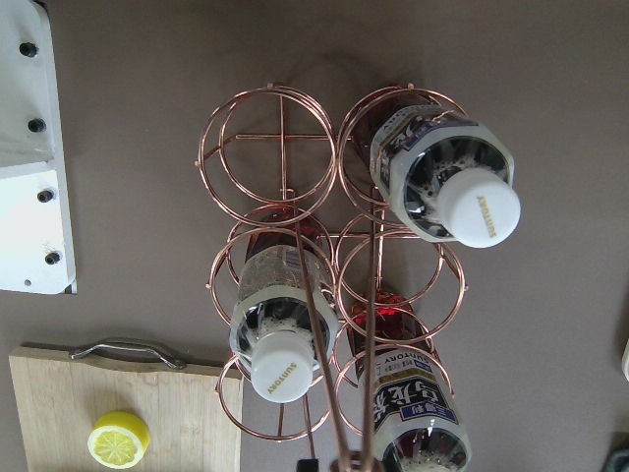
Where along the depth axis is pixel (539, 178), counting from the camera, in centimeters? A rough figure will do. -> 40cm
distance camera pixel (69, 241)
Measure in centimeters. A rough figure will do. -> 42cm
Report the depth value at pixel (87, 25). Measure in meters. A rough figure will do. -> 0.36m
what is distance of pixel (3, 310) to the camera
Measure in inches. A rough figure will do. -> 18in
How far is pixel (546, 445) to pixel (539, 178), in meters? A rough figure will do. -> 0.30m
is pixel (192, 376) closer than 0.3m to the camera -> no
